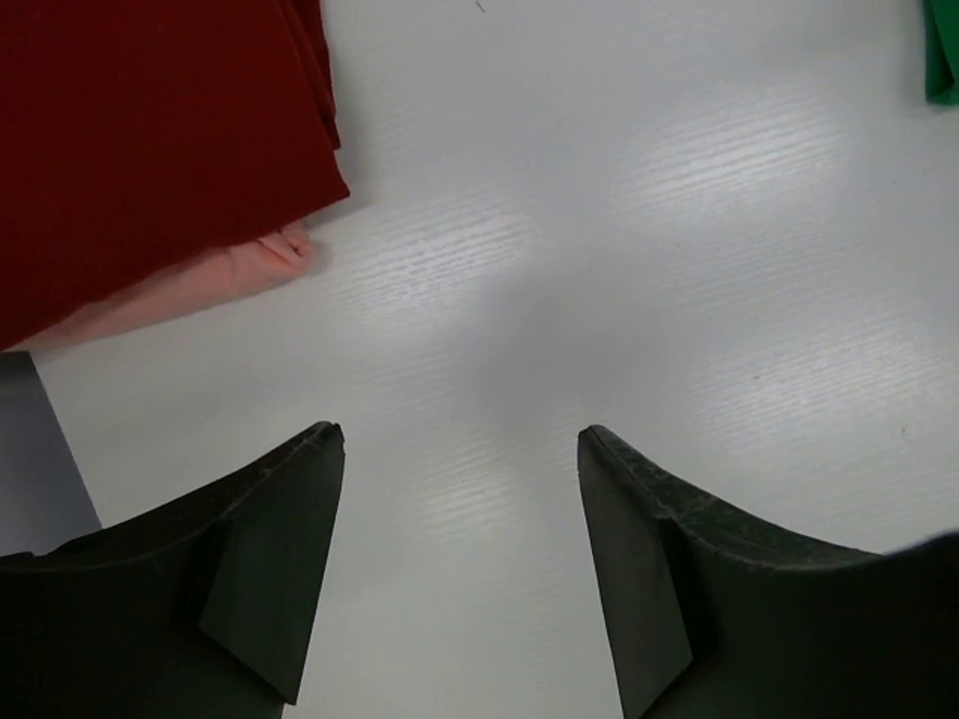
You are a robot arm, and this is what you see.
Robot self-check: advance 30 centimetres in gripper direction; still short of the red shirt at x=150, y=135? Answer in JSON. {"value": false}
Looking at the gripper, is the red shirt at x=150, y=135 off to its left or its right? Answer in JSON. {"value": "left"}
